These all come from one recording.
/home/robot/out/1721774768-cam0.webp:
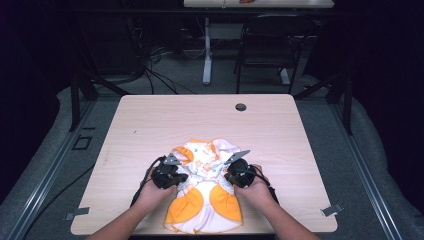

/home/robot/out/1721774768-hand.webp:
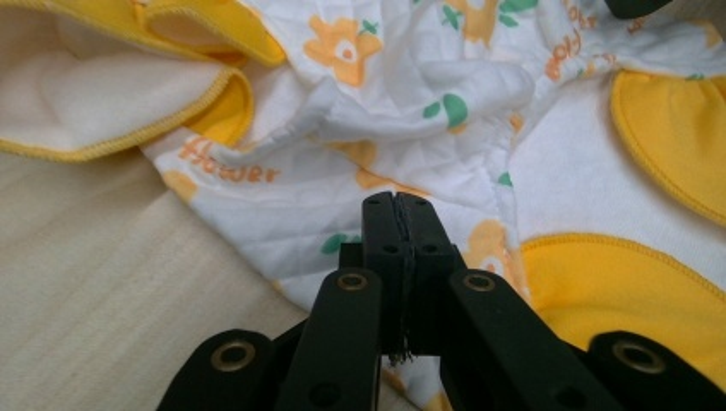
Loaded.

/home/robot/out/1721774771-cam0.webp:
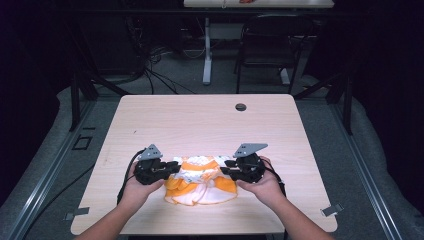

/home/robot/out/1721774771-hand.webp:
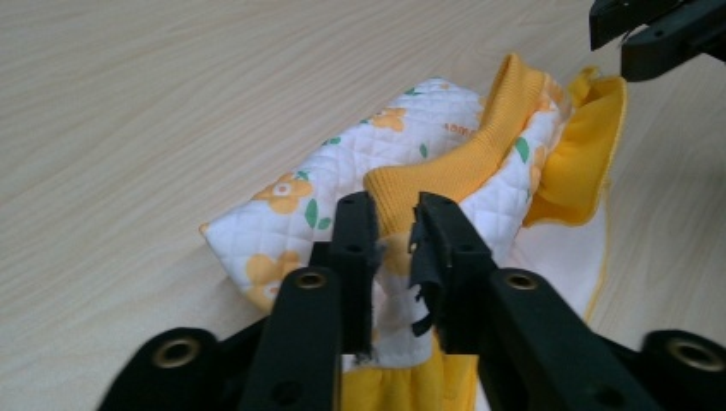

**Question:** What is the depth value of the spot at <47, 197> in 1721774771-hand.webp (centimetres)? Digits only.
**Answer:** 19.3

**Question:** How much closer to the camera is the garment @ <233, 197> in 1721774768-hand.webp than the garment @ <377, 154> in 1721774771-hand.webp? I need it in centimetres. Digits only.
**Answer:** 9.2

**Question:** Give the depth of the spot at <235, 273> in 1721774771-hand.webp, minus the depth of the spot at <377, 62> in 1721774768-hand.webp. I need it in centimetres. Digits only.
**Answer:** 2.8

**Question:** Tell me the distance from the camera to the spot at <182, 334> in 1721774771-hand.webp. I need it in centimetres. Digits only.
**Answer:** 6.1

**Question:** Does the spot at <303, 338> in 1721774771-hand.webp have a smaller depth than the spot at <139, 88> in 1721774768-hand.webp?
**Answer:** Yes.

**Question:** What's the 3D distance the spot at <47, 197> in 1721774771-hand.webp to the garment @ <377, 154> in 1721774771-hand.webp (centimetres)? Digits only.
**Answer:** 17.4

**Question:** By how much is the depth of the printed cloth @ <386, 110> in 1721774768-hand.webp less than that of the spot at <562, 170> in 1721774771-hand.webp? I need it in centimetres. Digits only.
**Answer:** 6.4

